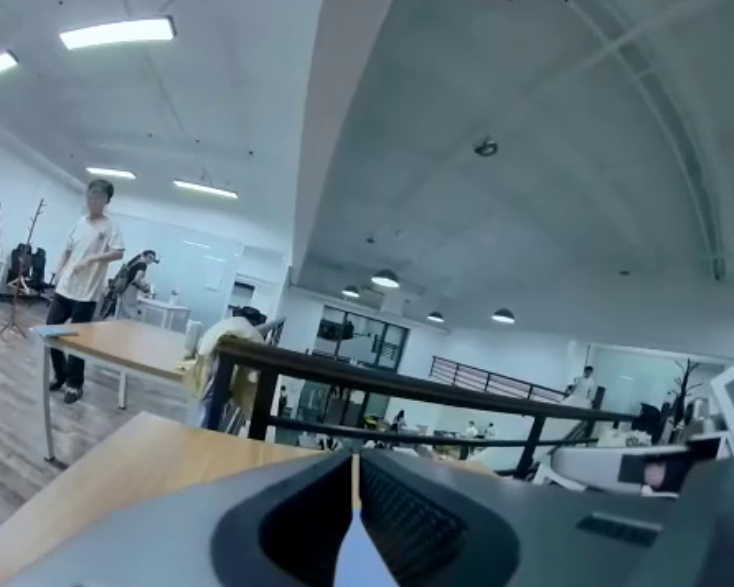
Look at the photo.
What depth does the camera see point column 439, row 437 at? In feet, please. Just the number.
3.0

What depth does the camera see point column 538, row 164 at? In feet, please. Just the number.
8.1

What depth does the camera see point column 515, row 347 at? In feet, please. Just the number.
18.3

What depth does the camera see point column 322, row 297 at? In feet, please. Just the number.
22.1

